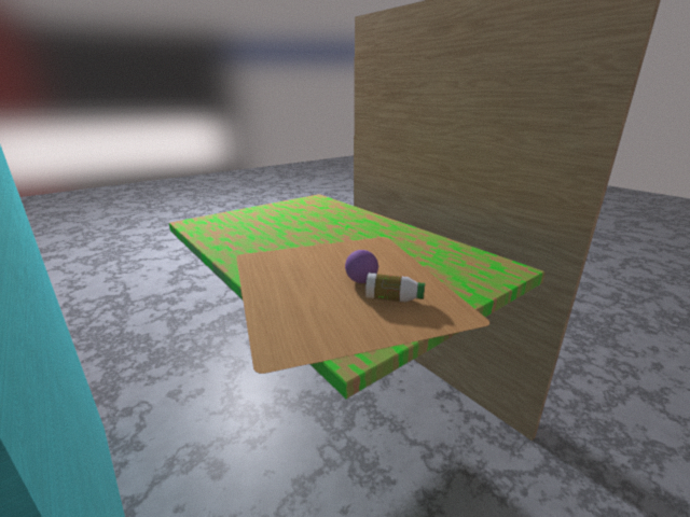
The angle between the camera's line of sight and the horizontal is 24 deg.
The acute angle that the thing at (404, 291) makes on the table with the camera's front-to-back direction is 77 deg.
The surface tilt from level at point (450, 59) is 90 deg.
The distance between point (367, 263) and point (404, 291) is 96 millimetres.
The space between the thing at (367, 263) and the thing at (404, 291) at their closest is 7 millimetres.
